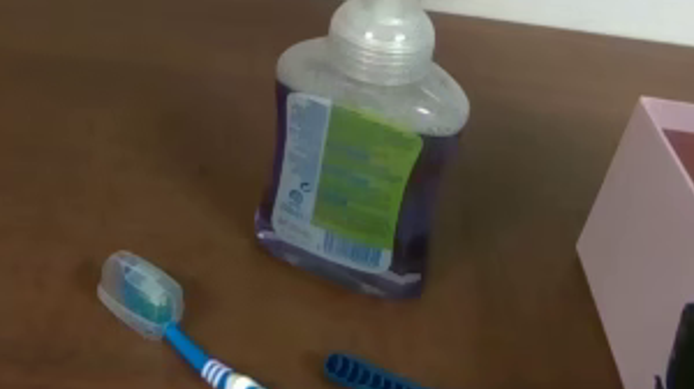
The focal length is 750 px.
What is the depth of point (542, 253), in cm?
38.3
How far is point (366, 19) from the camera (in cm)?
29.1
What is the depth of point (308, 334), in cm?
31.7
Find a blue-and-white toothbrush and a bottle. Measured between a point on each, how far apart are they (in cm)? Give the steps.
Blue-and-white toothbrush: pixel (137, 288), depth ≈ 30.1 cm
Bottle: pixel (373, 107), depth ≈ 29.1 cm
Difference across the image ≈ 11.9 cm
Depth difference = 30.1 − 29.1 = 1.0 cm
Distance = √(difference across the image² + depth difference²) = √(11.9² + 1.0²) = 11.9 cm
